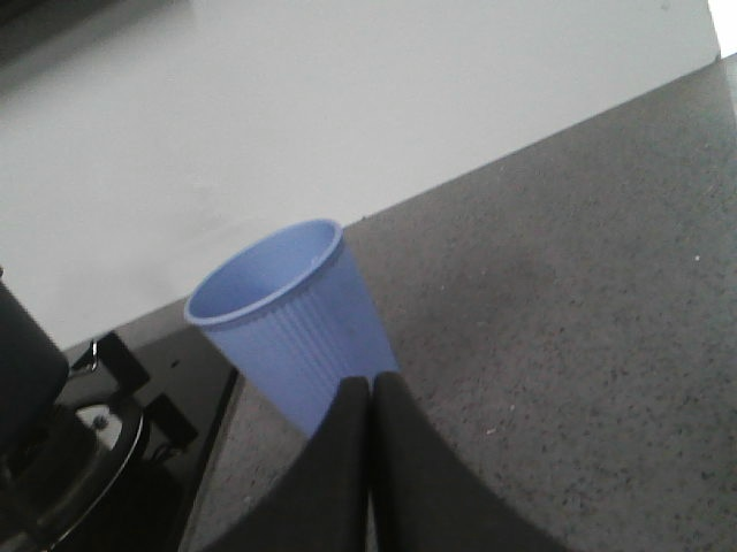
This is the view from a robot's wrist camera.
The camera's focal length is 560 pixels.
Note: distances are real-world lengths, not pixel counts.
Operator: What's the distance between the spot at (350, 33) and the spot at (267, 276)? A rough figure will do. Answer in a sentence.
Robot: The 3D distance between the spot at (350, 33) and the spot at (267, 276) comes to 0.31 m.
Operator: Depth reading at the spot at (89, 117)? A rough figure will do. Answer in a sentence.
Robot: The scene depth at the spot at (89, 117) is 0.54 m.
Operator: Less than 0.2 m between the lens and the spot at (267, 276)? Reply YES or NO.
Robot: NO
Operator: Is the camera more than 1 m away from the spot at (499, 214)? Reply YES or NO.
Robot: NO
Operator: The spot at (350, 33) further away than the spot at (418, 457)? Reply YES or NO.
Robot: YES
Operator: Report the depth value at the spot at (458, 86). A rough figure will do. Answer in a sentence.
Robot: The camera's distance to the spot at (458, 86) comes out to 0.54 m.
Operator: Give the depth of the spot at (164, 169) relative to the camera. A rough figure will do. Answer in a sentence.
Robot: The estimated depth of the spot at (164, 169) from the camera is 0.56 m.
